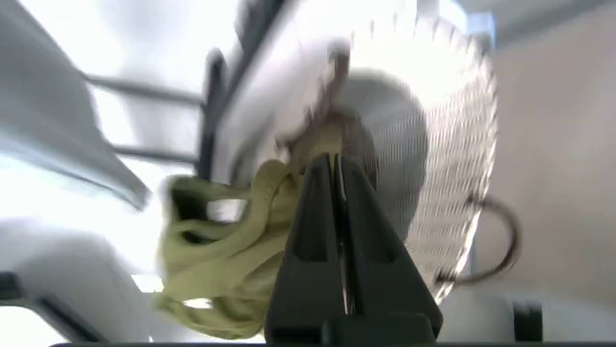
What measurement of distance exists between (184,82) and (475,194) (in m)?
0.65

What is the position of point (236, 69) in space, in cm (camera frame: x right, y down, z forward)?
(-8.6, -13.0, 38.6)

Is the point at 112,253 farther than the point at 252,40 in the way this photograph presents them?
Yes

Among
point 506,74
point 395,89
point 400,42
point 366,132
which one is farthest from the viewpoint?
point 506,74

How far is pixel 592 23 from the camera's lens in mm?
803

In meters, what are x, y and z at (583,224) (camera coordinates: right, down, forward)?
(0.716, 0.128, 0.783)

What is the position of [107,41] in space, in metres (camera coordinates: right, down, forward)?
(-0.436, -0.291, 0.677)

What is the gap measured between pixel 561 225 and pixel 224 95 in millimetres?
923

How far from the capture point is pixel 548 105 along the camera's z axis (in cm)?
87.7

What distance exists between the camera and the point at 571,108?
32.59 inches

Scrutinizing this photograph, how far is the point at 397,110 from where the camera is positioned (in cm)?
65.1

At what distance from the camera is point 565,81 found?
844 mm

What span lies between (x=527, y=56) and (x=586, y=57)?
15.2 centimetres

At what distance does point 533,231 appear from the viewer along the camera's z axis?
34.71 inches

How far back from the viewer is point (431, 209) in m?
0.54

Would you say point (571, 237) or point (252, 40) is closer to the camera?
point (252, 40)

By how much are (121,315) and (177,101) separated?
1.572ft

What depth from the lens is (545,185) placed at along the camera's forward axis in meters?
0.87

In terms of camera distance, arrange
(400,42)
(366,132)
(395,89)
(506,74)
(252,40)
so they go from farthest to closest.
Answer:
1. (506,74)
2. (366,132)
3. (395,89)
4. (400,42)
5. (252,40)

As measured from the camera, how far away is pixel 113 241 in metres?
0.65

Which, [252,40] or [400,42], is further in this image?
[400,42]

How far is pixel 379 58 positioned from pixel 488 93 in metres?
0.19

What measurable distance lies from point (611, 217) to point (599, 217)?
0.02m
